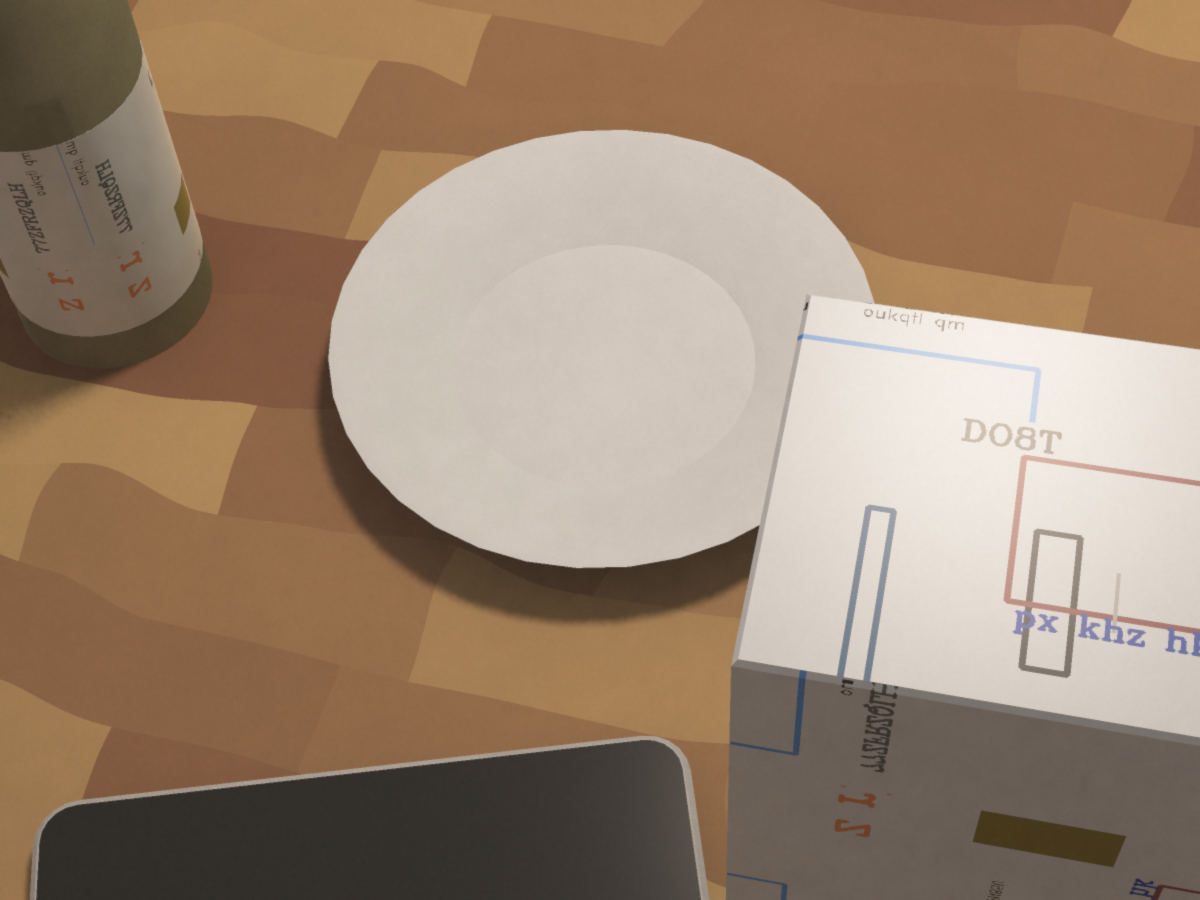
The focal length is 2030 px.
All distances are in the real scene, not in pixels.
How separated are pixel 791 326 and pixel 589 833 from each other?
15.8 centimetres

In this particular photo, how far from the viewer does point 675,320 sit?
22.36 inches

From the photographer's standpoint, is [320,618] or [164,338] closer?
[320,618]

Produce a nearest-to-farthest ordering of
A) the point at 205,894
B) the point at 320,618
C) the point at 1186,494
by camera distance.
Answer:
the point at 1186,494 → the point at 205,894 → the point at 320,618

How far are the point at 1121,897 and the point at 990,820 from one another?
2.8cm

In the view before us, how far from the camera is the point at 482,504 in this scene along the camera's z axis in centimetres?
52.5

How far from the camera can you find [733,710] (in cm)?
28.0

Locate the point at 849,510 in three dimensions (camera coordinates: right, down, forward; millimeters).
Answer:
(35, 8, 282)

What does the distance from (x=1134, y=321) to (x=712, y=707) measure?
0.554ft

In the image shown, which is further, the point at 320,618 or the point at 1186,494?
the point at 320,618

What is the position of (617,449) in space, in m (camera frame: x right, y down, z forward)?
(0.005, 0.000, 0.544)

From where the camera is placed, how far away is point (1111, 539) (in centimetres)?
27.7

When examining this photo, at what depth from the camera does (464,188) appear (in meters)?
0.584

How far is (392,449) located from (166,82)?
0.567 ft

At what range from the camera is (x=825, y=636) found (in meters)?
0.271

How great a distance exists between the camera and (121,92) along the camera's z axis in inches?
19.83

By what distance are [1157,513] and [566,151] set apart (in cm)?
33.6

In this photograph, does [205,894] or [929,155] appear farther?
[929,155]

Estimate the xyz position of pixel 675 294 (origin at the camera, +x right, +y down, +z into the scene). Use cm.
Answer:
(2.1, -4.4, 57.3)

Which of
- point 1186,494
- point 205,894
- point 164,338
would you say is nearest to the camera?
point 1186,494

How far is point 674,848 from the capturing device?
47.5 cm

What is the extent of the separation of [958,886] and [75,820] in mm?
251

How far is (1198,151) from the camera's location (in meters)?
0.600
